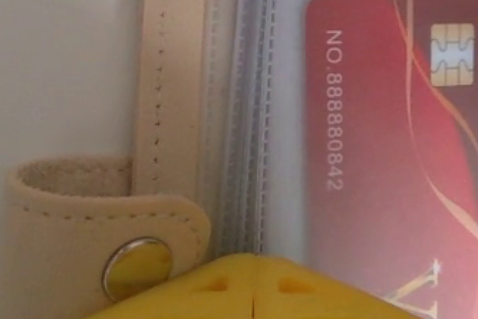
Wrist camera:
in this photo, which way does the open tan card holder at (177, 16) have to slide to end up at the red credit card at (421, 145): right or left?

right

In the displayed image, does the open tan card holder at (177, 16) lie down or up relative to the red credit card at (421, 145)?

up

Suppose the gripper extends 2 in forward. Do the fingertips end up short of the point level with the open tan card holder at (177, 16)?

no

